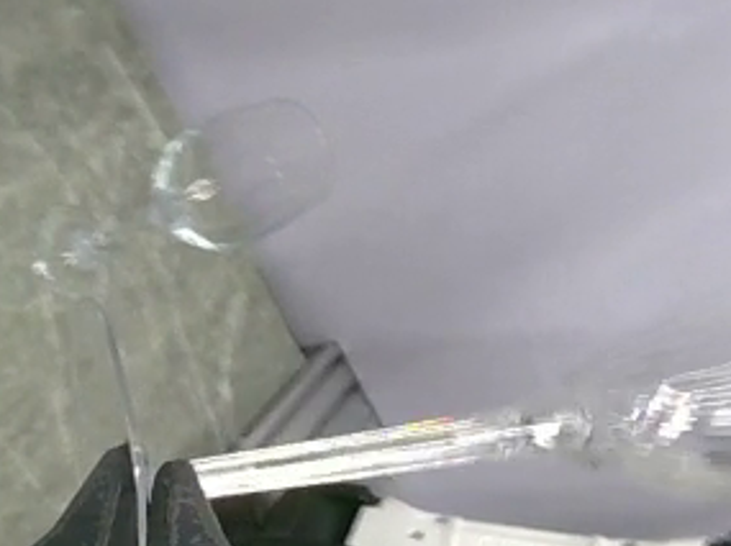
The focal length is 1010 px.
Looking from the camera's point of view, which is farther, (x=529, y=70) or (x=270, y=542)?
(x=529, y=70)

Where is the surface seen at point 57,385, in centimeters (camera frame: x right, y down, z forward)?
(-19.7, 7.2, 62.2)

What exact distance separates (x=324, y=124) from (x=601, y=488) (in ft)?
1.232

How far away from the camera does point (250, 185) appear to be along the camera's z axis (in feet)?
1.952

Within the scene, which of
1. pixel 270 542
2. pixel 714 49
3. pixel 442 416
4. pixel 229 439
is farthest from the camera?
pixel 442 416

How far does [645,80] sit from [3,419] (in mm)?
474

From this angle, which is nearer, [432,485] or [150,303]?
[150,303]

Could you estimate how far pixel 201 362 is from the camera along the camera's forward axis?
747mm

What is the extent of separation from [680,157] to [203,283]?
0.349m

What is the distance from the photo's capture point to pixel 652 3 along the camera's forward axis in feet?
2.283

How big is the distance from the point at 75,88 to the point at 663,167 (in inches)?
16.34

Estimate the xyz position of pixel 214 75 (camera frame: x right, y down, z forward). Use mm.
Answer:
(-125, -162, 831)

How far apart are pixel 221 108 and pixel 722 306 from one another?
41.0 centimetres

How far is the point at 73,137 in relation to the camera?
2.305 ft

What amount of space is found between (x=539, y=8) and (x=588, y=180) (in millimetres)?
125

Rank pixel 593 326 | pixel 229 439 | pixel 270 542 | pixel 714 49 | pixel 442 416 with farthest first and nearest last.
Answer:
pixel 442 416 > pixel 593 326 > pixel 229 439 > pixel 714 49 > pixel 270 542

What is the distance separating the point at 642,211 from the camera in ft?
2.469

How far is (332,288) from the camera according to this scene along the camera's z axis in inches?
34.36

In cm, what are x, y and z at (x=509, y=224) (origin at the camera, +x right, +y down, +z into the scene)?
(10.5, -3.5, 79.2)

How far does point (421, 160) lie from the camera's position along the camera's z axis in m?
0.796

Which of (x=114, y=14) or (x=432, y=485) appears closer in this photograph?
(x=114, y=14)

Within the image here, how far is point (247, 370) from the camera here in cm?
79.0

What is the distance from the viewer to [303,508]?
0.602 m
